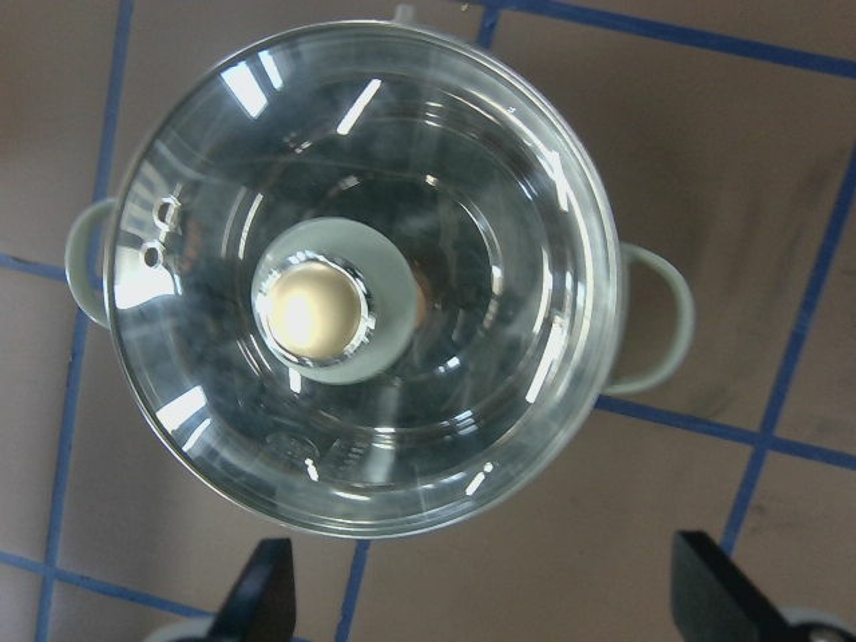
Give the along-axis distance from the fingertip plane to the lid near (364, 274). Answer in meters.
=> 0.087 m
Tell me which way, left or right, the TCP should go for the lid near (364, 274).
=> left
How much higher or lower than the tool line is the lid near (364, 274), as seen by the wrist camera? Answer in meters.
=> 0.069 m up
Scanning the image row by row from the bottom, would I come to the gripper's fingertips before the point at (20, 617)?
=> no
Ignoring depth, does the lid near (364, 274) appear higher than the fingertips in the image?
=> yes
